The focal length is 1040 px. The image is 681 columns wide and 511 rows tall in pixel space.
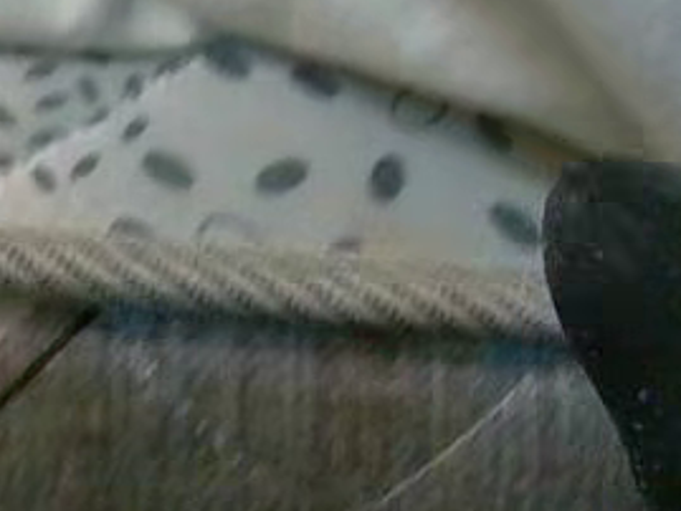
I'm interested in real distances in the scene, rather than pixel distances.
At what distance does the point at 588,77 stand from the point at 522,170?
0.031 meters

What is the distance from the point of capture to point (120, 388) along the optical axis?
14.6 centimetres

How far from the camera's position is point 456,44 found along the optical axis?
0.487 feet

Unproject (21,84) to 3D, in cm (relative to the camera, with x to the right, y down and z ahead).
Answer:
(-5.1, -2.7, 15.8)

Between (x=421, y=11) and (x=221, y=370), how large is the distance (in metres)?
0.059

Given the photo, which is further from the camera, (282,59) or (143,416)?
(282,59)

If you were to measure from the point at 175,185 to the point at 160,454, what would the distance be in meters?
0.039

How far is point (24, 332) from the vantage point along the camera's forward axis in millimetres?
142

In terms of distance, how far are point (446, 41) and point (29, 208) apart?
0.065 m

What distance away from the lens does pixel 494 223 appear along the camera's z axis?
16.0cm

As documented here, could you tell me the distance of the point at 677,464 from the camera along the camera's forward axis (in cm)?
8.7

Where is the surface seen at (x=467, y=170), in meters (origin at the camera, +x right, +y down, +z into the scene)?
(0.019, -0.013, 0.164)

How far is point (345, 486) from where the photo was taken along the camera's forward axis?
6.22 inches

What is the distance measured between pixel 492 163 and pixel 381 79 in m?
0.022

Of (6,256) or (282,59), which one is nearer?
(6,256)

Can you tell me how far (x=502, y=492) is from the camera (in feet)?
0.527

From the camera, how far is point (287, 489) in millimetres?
157

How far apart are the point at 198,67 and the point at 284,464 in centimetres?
6.4

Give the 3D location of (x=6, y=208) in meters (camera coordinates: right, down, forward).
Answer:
(-0.049, -0.006, 0.146)

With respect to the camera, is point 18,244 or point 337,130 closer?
point 18,244

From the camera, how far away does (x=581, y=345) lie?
10.3 centimetres
